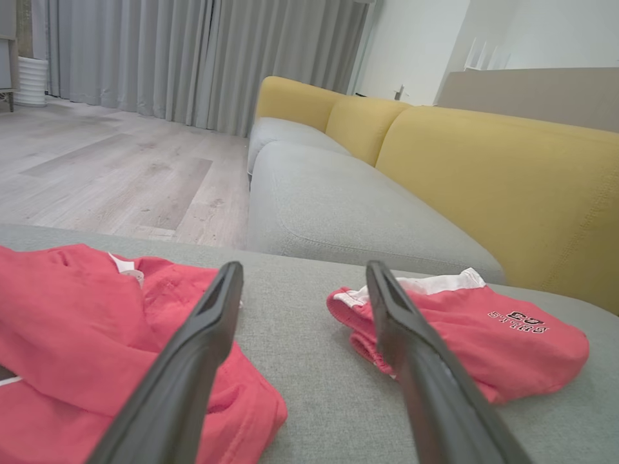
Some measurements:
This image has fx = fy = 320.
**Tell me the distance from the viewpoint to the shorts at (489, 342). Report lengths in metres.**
0.25

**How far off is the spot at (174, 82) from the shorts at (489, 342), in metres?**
3.59

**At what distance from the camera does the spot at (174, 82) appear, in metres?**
3.12

